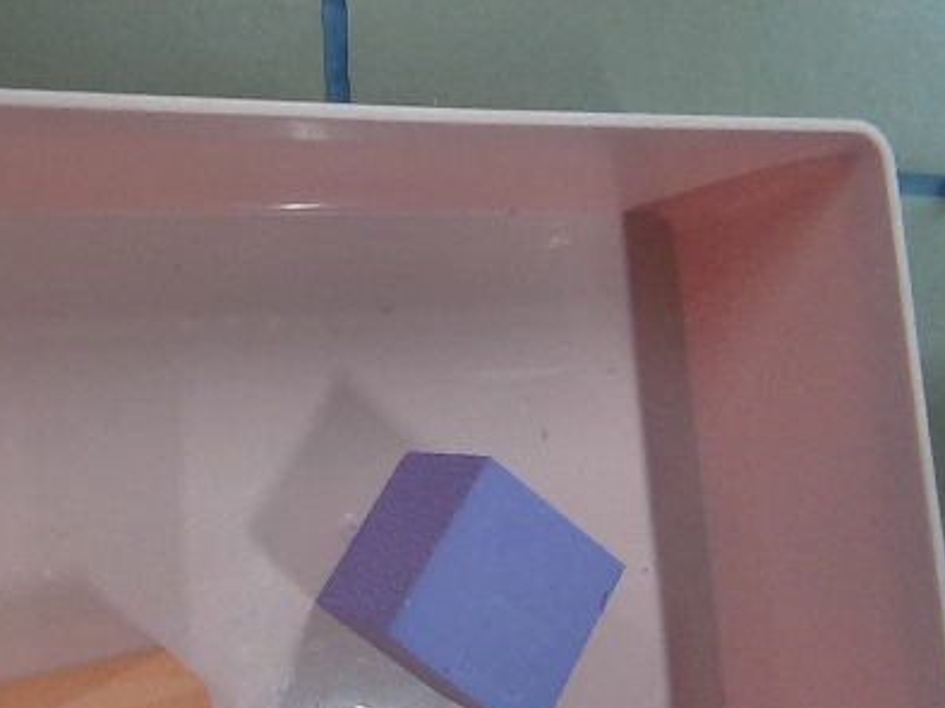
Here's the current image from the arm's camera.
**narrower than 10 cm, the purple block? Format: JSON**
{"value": true}

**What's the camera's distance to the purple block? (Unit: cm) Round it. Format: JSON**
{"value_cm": 34}

